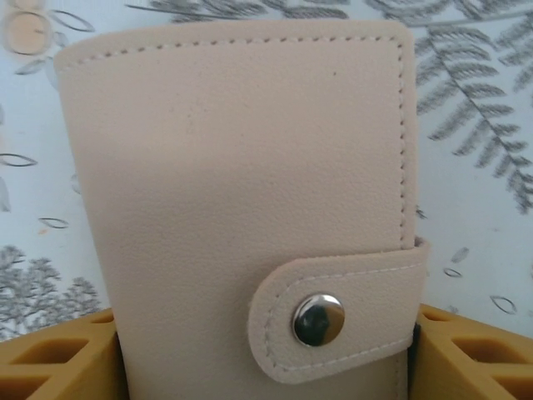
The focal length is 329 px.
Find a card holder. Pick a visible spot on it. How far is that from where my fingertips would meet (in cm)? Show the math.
Where the fingertips would meet: at (269, 319), depth ≈ 9.4 cm
Card holder: at (242, 183), depth ≈ 5.8 cm
Ahead = object depth - fingertip depth = 5.8 - 9.4 = -3.6 cm
Right of the fingertips ≈ -0.5 cm
Down from the fingertips ≈ -3.7 cm
Total distance = √(ahead² + right² + down²) = √((-3.6)² + (-0.5)² + (-3.7)²) = 5.2 cm
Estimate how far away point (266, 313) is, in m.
0.057
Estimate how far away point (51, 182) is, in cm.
9.2
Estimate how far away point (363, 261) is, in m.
0.062
